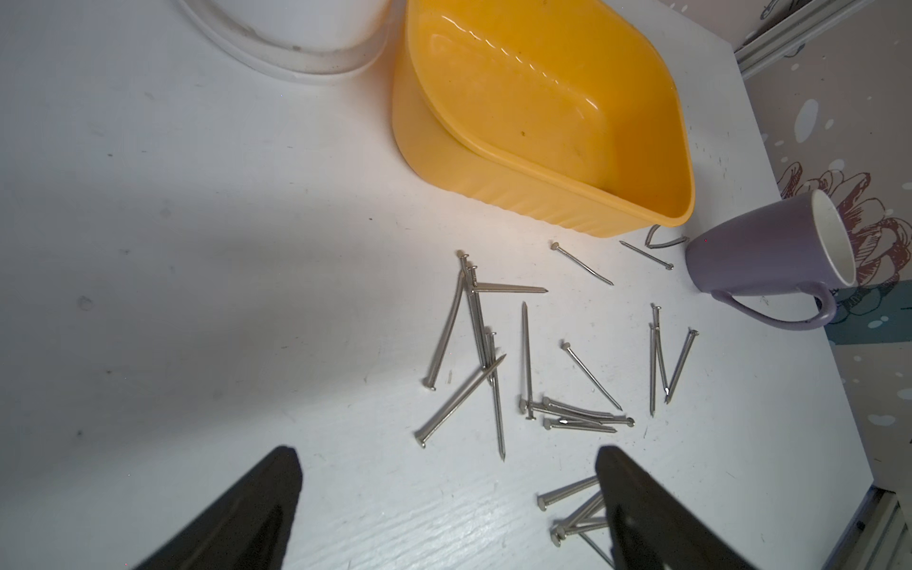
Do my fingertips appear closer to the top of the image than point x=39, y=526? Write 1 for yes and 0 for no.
1.

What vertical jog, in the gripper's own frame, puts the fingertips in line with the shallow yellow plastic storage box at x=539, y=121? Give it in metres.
Up 0.077 metres.

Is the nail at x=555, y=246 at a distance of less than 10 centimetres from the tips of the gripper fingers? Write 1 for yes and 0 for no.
0

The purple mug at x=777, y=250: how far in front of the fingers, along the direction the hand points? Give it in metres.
About 0.198 metres.

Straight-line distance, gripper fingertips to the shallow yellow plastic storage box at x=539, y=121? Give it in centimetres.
About 26.9 centimetres.

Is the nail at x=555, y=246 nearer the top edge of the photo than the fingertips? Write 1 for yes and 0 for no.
1.

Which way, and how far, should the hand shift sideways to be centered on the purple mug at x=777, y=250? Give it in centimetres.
Right 28.7 centimetres.

